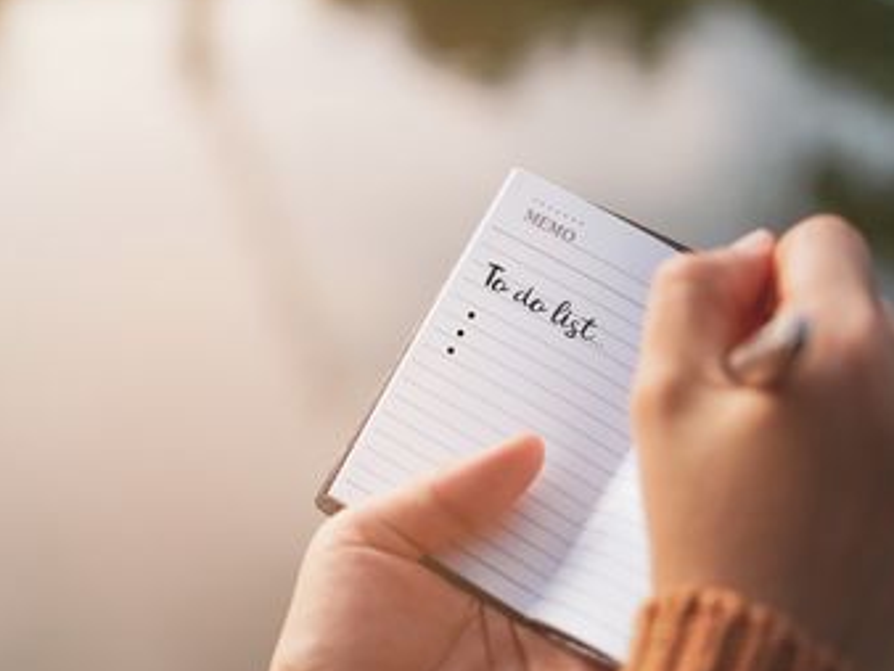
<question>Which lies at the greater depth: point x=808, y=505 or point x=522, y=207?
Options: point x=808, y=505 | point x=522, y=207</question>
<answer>point x=522, y=207</answer>
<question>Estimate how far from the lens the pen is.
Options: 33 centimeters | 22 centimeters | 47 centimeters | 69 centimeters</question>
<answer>47 centimeters</answer>
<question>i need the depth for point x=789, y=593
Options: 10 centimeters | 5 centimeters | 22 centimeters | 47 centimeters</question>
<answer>47 centimeters</answer>
